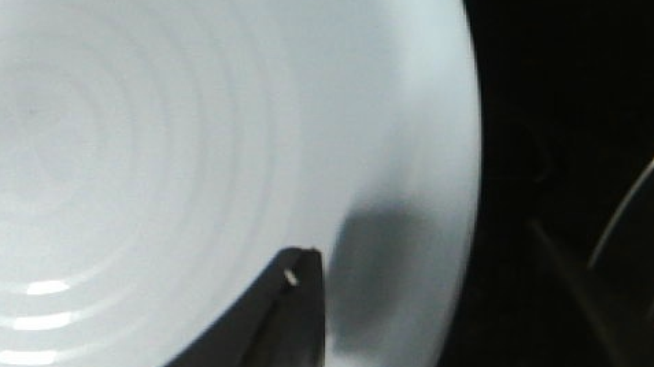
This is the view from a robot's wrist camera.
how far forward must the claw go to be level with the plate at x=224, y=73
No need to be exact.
I'd say 3 cm.

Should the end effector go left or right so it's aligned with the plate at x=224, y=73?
My answer: left.

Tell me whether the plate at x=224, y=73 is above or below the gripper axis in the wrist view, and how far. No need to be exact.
About 3 cm up.

